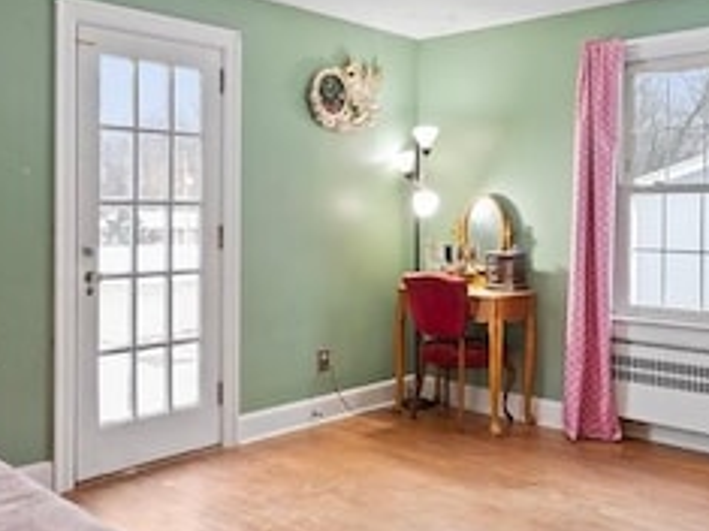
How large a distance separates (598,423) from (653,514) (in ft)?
3.58

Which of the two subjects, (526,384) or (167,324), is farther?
(526,384)

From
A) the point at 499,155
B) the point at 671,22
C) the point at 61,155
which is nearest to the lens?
the point at 61,155

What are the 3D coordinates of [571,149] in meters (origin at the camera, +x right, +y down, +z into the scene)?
(1.24, -0.68, 4.69)

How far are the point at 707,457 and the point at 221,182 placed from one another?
2.85m

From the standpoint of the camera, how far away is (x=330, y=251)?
4.92m

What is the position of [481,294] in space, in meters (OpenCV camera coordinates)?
(0.72, 0.15, 4.70)

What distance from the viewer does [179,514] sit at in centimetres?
346

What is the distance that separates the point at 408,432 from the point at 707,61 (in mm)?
2548

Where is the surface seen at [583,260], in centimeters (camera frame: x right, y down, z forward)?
(125, -4, 454)

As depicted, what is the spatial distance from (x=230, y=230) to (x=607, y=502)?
7.29 feet

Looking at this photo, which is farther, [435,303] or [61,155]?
[435,303]

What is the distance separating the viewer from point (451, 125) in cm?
527

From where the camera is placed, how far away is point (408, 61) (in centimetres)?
539

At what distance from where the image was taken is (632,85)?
14.8 feet

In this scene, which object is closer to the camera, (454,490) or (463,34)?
(454,490)

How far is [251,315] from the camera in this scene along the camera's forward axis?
14.8 feet

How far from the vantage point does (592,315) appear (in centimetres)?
454

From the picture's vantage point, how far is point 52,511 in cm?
197

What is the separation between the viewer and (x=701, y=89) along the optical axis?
4.27 metres

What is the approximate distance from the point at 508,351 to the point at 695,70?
1918 mm

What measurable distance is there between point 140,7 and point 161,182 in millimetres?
846

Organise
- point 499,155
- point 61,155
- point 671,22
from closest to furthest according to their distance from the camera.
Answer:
point 61,155
point 671,22
point 499,155
